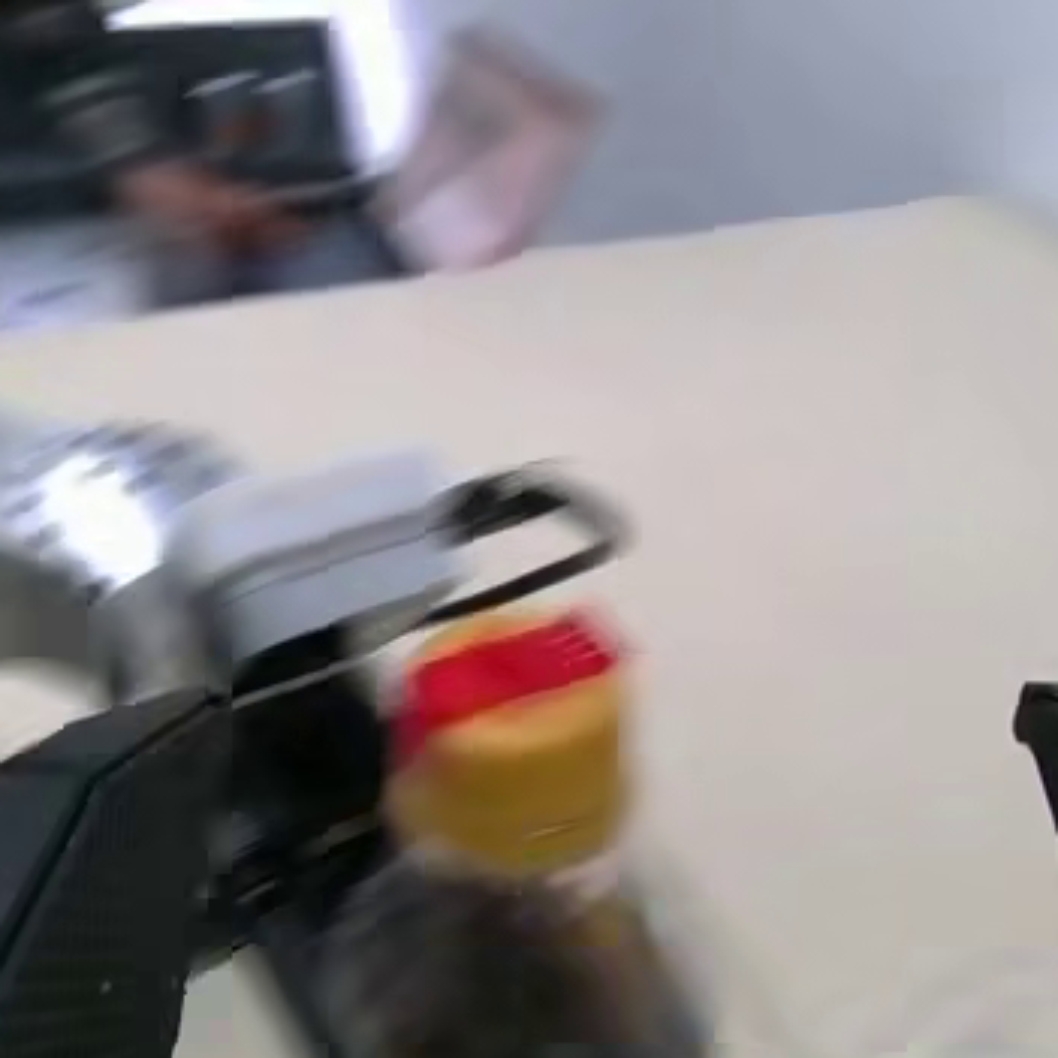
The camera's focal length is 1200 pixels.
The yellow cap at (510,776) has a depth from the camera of 14.1 cm.
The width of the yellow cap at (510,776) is 2.8 cm.
